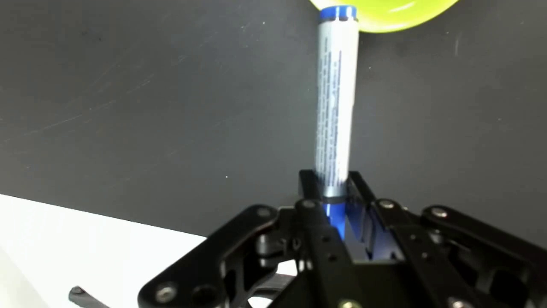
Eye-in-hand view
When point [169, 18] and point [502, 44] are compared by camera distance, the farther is point [169, 18].
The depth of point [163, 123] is 13.6 in.
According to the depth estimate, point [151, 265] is 21.4 in from the camera.
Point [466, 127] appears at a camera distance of 11.0 in.
